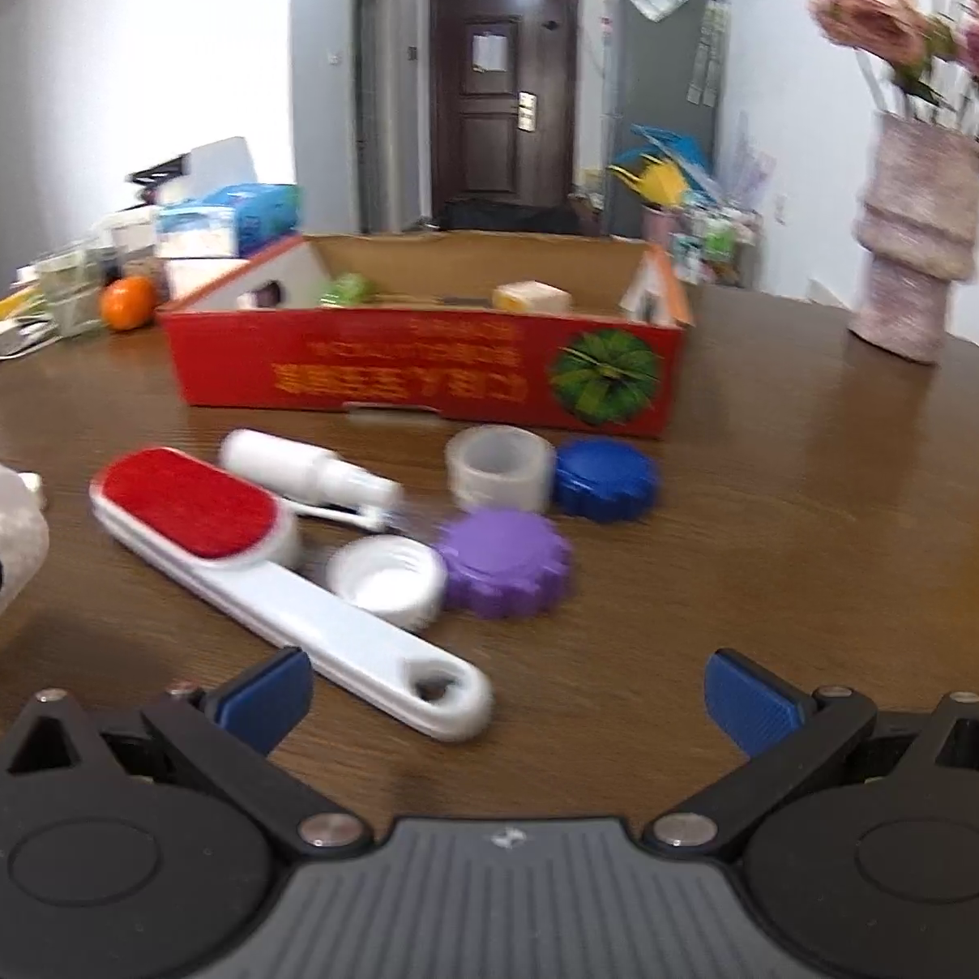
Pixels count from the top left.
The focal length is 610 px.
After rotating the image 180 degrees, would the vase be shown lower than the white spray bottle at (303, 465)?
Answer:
Yes
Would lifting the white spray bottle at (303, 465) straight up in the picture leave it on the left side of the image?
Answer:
Yes
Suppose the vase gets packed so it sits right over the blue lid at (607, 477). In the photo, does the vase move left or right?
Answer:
Left
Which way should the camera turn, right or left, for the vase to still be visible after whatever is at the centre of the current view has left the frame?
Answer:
Right
